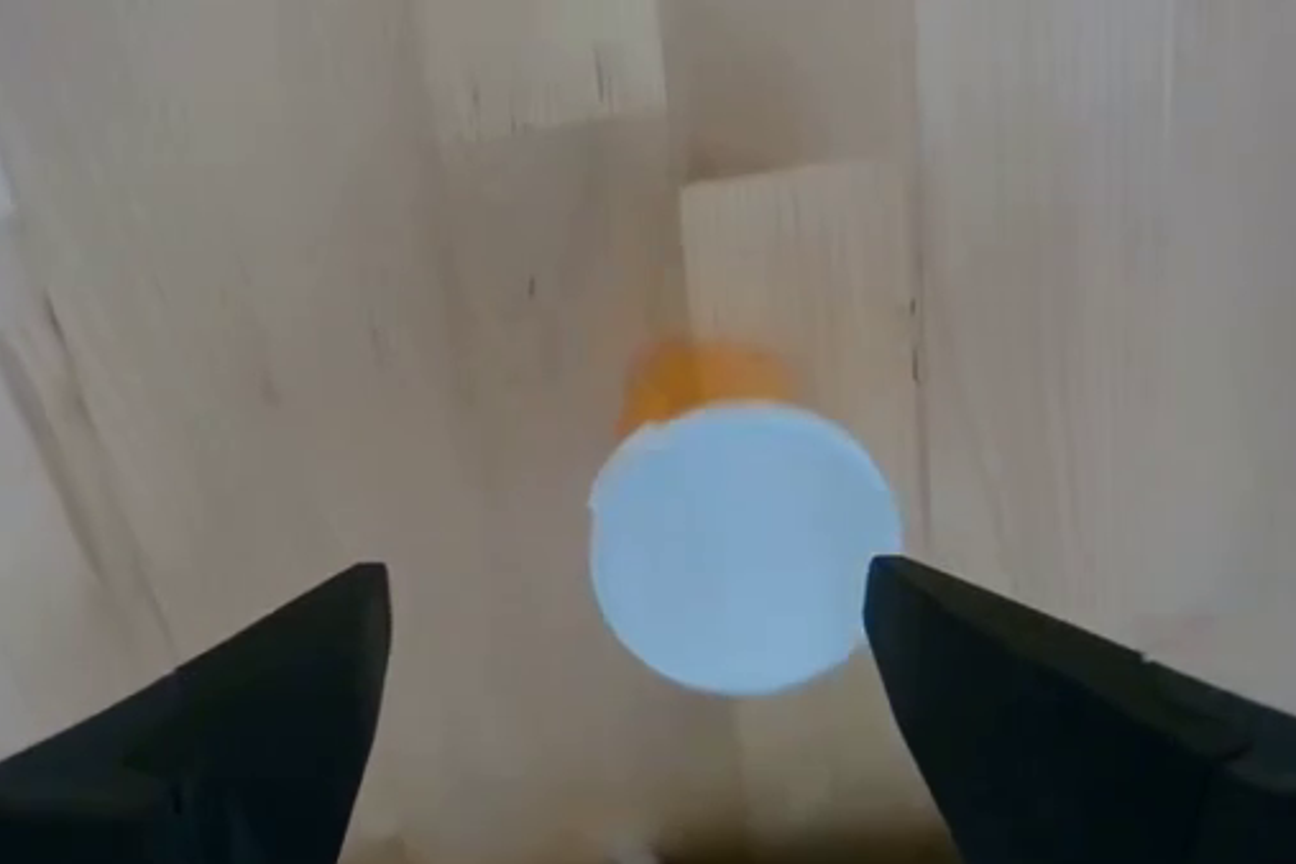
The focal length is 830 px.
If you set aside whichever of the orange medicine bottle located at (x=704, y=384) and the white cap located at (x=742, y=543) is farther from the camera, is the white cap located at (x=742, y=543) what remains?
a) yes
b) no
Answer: a
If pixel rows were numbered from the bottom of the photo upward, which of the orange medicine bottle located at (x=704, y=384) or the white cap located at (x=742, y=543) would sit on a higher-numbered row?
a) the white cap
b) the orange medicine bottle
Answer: b
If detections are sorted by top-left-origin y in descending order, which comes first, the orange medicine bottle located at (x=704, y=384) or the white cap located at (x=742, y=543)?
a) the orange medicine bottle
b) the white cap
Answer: b
